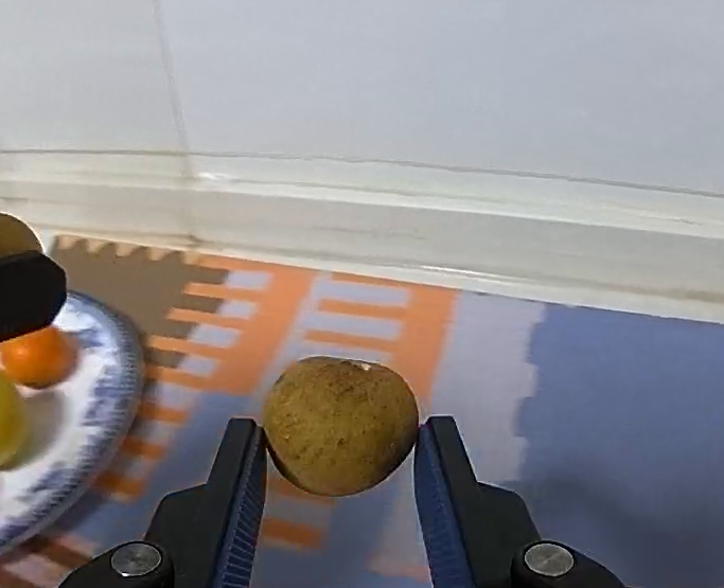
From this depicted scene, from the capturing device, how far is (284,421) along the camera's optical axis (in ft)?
0.383

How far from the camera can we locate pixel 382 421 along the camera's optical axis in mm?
117

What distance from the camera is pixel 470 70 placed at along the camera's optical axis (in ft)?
1.100

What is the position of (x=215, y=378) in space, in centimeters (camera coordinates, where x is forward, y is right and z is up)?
(33.4, -7.6, -4.5)

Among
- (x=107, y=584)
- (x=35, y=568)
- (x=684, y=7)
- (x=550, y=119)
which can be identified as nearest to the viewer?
(x=107, y=584)

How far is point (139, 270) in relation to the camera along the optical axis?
0.410 m

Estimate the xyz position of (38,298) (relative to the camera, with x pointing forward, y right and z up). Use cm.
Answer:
(13.8, -7.4, -0.2)

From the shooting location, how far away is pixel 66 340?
33.6 cm

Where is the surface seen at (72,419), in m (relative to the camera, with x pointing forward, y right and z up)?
(0.302, -0.145, -0.064)

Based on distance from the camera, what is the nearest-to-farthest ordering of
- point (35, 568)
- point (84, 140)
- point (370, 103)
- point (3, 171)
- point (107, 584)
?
point (107, 584), point (35, 568), point (370, 103), point (84, 140), point (3, 171)

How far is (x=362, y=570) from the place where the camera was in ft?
0.788

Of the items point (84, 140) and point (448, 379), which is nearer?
point (448, 379)

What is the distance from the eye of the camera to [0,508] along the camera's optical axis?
25.5 centimetres

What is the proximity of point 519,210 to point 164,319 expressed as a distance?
217mm

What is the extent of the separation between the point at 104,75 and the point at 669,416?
1.311 ft

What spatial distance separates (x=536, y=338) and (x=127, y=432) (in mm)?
215

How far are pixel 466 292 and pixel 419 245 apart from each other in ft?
0.151

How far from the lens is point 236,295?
388 mm

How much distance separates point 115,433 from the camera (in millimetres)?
283

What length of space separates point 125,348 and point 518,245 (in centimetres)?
22.9

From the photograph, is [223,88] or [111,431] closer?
[111,431]

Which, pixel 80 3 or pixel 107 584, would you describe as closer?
pixel 107 584

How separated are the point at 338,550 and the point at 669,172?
10.38 inches
